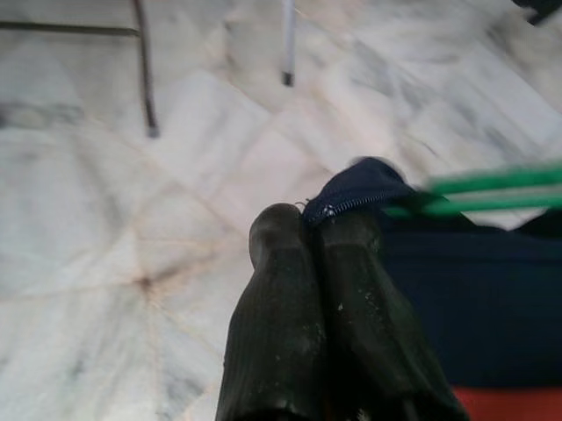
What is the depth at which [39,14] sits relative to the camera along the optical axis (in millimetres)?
938

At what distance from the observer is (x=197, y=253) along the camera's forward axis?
2.543 feet

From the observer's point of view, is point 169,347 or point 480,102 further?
point 480,102

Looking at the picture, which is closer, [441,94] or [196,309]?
[196,309]

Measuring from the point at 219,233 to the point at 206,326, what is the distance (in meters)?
0.20

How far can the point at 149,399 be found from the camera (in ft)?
2.25

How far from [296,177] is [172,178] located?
0.954ft

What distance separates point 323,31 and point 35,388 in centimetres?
106.7

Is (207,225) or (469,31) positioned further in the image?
(469,31)

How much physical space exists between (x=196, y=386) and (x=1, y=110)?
823mm

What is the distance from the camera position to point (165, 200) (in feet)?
2.66

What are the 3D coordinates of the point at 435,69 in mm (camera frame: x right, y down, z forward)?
(396, -374, 918)

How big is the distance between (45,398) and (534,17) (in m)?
1.38

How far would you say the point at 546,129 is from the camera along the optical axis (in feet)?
2.87

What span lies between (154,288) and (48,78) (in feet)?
2.04

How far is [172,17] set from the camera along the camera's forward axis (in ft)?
3.12

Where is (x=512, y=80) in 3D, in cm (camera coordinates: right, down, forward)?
(59.3, -34.4, 91.0)

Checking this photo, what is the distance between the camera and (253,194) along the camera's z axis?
0.82 m

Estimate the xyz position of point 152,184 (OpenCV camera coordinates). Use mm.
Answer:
(-306, -65, 822)

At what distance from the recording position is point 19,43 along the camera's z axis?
926 mm

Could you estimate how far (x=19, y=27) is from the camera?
30.40 inches
